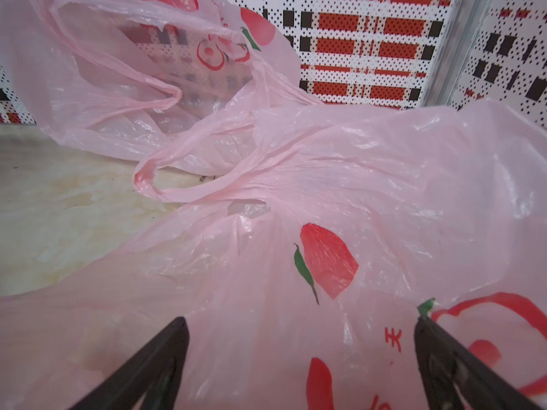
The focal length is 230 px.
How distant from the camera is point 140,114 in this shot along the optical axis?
0.364 meters

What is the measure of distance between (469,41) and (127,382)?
21.89 inches

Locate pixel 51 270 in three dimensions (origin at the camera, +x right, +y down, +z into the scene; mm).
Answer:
(-202, 56, 232)

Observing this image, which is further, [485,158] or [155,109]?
[155,109]

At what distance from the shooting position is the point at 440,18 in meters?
0.366

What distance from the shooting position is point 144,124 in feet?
1.201

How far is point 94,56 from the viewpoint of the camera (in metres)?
0.308

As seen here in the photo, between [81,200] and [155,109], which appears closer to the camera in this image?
[81,200]

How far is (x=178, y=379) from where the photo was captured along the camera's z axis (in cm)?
9.2

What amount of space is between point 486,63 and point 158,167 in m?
0.487

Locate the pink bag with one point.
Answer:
(393, 178)

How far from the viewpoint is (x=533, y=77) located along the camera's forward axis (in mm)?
261

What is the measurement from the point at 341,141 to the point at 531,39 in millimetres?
346

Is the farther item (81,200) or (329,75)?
(329,75)

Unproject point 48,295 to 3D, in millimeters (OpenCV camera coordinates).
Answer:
(-189, 71, 213)

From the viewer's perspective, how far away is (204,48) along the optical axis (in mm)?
395

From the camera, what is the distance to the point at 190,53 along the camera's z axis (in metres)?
0.403

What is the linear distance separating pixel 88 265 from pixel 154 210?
81 millimetres
